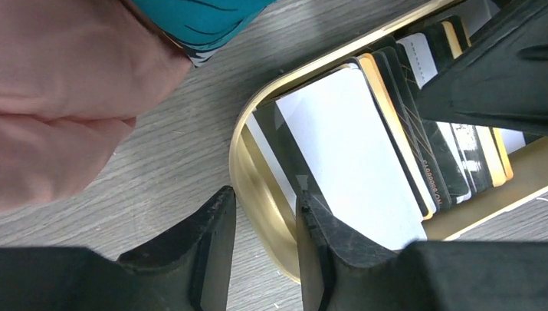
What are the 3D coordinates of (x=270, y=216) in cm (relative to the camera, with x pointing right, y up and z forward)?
(-0.2, -2.8, 15.3)

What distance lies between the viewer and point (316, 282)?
0.077 m

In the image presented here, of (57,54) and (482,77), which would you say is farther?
(482,77)

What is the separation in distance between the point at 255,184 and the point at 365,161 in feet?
0.165

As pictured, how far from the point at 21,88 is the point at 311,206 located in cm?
8.6

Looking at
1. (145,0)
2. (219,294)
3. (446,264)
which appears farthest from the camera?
(219,294)

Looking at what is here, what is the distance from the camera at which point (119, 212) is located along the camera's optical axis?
0.176 meters

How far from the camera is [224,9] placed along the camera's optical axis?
8.2cm

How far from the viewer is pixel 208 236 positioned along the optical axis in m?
0.089

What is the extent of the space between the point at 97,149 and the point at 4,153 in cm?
3.1

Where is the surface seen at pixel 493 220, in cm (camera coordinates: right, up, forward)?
(13.7, -4.1, 20.6)

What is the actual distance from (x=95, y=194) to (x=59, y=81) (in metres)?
0.118

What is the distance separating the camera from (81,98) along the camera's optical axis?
79 millimetres

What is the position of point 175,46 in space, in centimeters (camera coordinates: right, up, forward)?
(-3.8, 4.2, 12.6)

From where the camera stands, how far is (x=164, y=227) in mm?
181

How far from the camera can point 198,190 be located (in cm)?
17.9

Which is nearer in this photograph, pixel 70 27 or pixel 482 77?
pixel 70 27

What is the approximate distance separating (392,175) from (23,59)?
0.452ft

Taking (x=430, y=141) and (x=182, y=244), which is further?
(x=430, y=141)

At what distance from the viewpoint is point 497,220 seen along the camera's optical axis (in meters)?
0.206

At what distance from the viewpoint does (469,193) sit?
15.7 centimetres

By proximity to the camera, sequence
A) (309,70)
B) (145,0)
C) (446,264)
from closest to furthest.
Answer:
(446,264)
(145,0)
(309,70)

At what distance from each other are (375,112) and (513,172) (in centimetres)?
8.2
